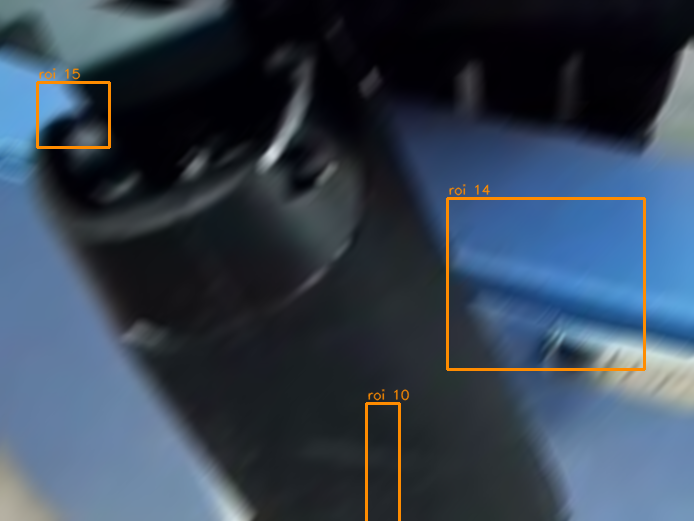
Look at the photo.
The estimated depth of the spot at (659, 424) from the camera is 9.4 cm.
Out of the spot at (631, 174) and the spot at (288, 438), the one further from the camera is the spot at (631, 174).
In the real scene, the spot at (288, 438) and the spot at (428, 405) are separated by 1.3 cm, point to point.
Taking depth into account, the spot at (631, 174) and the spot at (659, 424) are 3.4 cm apart.
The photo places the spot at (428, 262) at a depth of 6.2 cm.
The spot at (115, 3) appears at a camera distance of 5.6 cm.
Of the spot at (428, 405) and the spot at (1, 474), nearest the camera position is the spot at (428, 405).
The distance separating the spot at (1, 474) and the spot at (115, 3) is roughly 22.4 cm.
